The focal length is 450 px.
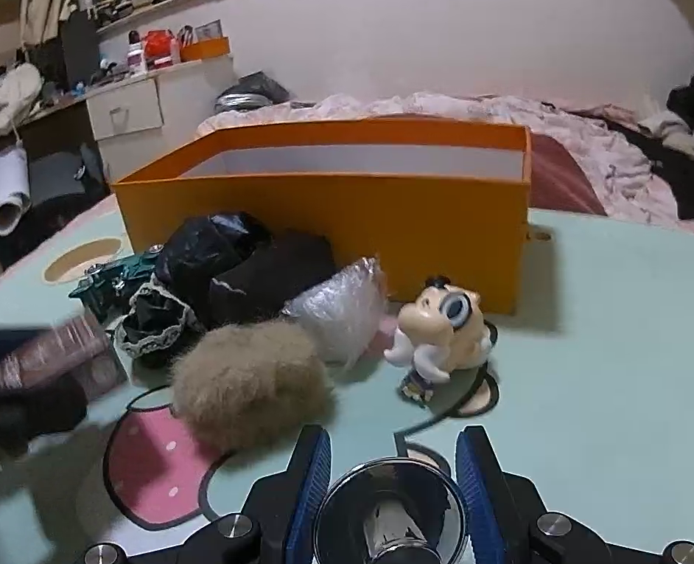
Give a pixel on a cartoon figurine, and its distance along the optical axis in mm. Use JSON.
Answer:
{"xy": [443, 336], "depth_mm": 148}

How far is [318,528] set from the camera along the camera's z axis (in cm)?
8.4

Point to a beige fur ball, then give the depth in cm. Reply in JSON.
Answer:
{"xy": [248, 384], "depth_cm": 13.9}

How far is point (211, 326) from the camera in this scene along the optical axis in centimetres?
19.9

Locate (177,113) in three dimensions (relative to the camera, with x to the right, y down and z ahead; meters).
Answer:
(-0.552, -0.546, 1.326)

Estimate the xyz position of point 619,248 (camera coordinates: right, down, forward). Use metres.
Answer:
(0.171, -0.025, 0.250)

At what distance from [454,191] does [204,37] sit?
65.26 inches

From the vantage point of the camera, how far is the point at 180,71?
1.30 metres

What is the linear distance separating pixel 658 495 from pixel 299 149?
1.011 feet

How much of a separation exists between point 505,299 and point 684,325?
0.10 metres

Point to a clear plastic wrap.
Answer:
[340,306]

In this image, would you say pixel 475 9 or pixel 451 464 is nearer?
pixel 451 464

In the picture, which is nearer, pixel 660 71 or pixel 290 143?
pixel 290 143

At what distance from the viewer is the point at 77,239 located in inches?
14.65

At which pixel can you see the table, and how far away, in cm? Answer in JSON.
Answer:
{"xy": [613, 420], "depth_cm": 13.8}

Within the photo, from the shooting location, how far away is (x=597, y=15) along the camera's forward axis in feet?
3.30

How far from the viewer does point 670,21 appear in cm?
90.1

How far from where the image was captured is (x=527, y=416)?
5.78 inches

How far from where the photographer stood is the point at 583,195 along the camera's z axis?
323 mm

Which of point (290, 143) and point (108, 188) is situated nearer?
point (290, 143)
